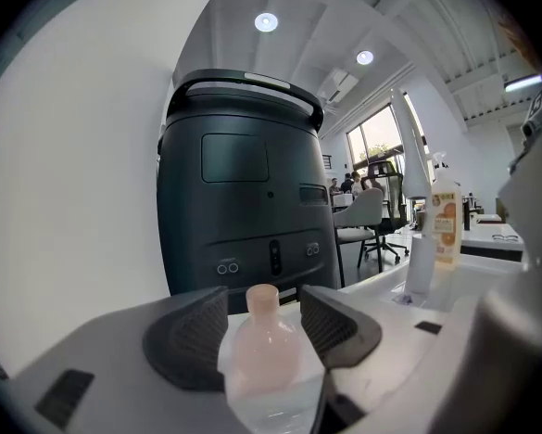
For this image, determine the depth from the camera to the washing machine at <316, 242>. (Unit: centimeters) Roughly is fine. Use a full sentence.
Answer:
No washing machine in view, so I can't say.
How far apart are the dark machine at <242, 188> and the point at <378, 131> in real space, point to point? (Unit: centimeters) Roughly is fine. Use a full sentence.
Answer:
The point at <378, 131> lies at a distance from the dark machine at <242, 188> of about 640 centimeters.
